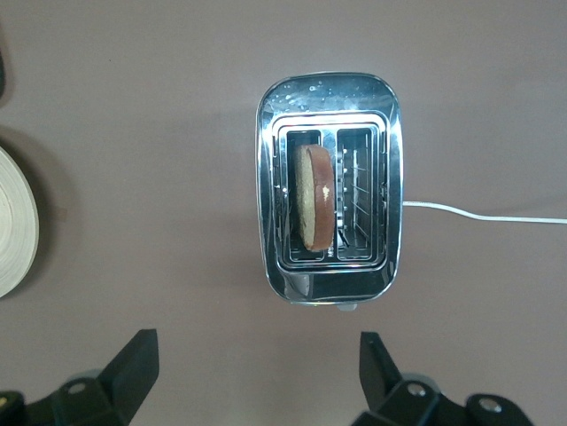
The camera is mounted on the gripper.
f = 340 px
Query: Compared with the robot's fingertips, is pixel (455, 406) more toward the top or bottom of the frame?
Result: Bottom
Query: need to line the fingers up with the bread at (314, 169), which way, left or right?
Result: Right
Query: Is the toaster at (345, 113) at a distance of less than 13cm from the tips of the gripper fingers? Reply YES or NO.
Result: NO
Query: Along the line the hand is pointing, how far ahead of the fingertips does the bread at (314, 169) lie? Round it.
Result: Around 6in
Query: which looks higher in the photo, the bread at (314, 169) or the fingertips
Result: The bread at (314, 169)
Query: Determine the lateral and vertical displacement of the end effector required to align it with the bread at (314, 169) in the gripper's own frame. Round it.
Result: Right 1in, then up 3in
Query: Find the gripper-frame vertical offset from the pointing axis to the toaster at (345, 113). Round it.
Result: Up 6in
